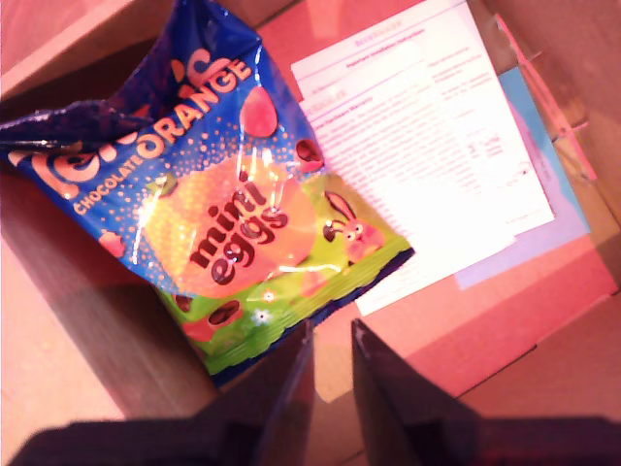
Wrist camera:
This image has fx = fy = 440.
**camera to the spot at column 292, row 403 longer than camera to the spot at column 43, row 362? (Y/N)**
N

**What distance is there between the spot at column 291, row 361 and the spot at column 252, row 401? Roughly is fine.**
19 mm

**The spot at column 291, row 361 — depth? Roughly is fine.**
103 mm

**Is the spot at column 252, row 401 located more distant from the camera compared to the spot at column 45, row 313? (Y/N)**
N

